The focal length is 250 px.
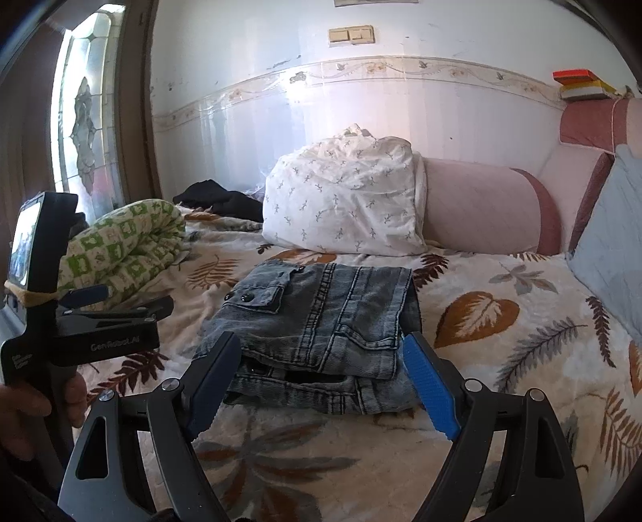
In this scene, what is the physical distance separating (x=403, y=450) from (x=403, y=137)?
85.7cm

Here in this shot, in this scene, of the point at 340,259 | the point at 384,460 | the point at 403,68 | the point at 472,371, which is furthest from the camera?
the point at 403,68

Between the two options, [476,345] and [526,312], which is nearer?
[476,345]

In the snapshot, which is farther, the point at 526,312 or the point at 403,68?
the point at 403,68

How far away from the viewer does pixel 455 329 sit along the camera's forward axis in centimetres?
29.2

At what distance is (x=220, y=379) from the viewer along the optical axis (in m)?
0.086

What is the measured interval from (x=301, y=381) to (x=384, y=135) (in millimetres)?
816

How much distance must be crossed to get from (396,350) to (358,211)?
340 millimetres

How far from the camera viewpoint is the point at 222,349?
95mm

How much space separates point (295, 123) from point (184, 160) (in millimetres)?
636

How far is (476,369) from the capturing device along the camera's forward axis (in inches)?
8.87

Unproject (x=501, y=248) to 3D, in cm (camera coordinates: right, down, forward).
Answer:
(45.6, -5.0, 49.3)

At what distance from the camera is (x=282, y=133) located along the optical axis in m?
0.849

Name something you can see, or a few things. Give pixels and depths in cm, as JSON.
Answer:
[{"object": "pink cushion", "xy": [481, 209], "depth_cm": 49.6}, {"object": "bed", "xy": [501, 361], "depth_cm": 22.4}, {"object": "white pillow", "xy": [344, 201], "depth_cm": 50.1}, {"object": "jeans", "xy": [321, 317], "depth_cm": 25.9}]

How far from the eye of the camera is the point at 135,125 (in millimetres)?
821

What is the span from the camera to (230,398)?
0.201m

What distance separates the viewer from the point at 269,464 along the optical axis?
154mm

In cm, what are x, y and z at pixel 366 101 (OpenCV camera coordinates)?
(16.4, -58.1, 70.6)
